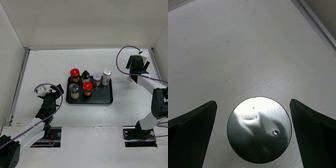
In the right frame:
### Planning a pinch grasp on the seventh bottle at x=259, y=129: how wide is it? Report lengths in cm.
Around 5.7 cm, I'd say.

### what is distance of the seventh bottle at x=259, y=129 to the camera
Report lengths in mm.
122 mm, roughly.

